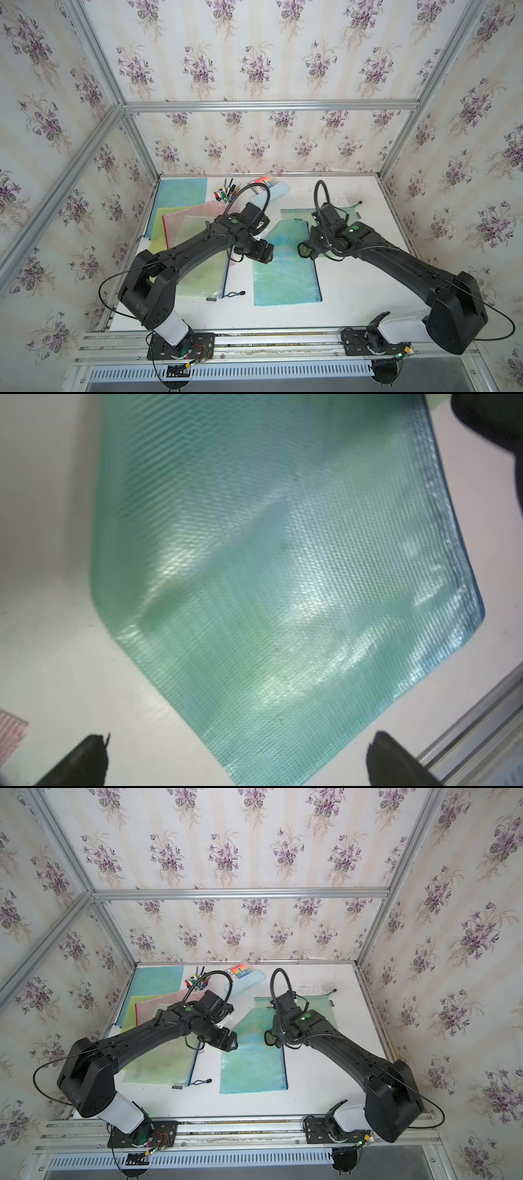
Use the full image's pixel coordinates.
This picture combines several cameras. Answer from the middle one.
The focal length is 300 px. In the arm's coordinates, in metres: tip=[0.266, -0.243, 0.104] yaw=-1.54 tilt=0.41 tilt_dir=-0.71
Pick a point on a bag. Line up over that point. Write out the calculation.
Bag: pixel (279, 549)
Going straight down, the gripper lands at: (198, 642)
Error right in the image ≈ 0.052 m
Error up in the image ≈ 0.052 m
Image right, in the arm's axes = (cos(yaw), sin(yaw)) = (cos(-1.54), sin(-1.54)) = (0.031, -1.000)
Image up, in the arm's axes = (-sin(yaw), cos(yaw)) = (1.000, 0.031)
Move = error right * image right + error up * image up = 0.052 * (0.031, -1.000) + 0.052 * (1.000, 0.031) = (0.054, -0.050) m
Goal = tip + move = (0.266, -0.243) + (0.054, -0.050) = (0.320, -0.293) m
Distance to move = sqrt(0.054^2 + (-0.050)^2) = 0.074 m
Already lined up (within 0.02 m)? 0.074 >= 0.02, so no
